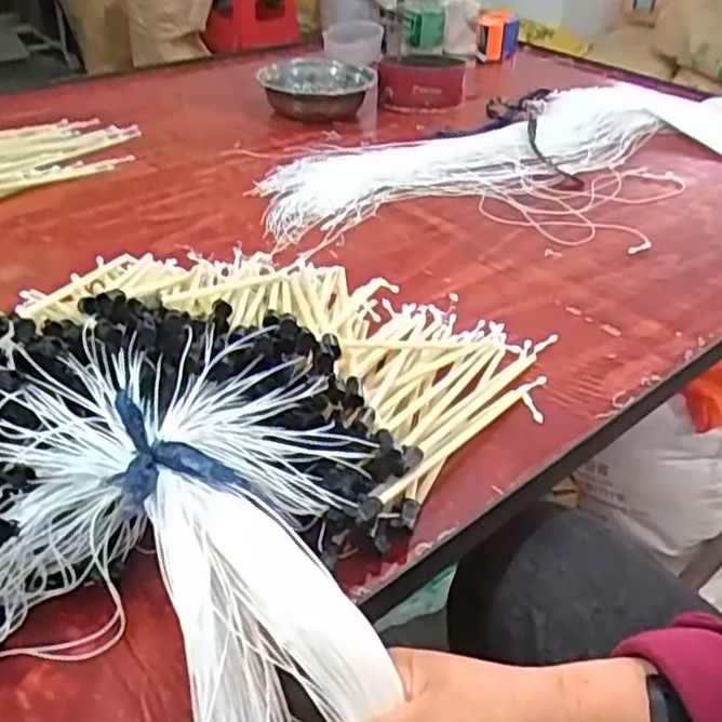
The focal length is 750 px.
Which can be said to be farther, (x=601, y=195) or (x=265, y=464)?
(x=601, y=195)

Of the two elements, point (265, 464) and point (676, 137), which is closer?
point (265, 464)

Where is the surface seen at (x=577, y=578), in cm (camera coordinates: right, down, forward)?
(12.8, 12.9, 44.2)

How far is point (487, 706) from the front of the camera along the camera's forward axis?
318 mm

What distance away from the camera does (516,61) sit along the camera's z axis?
51.73 inches

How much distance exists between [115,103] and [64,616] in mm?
830

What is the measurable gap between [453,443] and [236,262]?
296mm

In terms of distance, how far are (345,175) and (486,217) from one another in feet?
0.534

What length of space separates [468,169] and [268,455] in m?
0.561

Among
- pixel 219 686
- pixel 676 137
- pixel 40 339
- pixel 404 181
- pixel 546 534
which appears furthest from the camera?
pixel 676 137

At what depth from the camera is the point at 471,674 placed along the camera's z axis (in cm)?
33.3

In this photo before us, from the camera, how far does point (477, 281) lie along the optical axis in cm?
66.7

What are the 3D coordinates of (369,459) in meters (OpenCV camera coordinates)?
(0.005, 0.056, 0.420)

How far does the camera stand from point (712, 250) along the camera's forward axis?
73.3cm

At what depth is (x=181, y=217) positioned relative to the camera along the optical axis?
75.3 centimetres

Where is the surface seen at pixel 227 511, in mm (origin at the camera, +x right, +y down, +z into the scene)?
(-63, 71, 352)

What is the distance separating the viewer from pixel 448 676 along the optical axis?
33.0 centimetres

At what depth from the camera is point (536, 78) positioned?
1336 mm

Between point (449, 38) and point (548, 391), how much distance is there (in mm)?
880

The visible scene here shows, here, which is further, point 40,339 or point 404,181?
point 404,181

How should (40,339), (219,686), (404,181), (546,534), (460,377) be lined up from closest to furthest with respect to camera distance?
(219,686) < (40,339) < (546,534) < (460,377) < (404,181)

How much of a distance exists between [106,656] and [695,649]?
0.274m

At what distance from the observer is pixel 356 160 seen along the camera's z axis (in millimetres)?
861
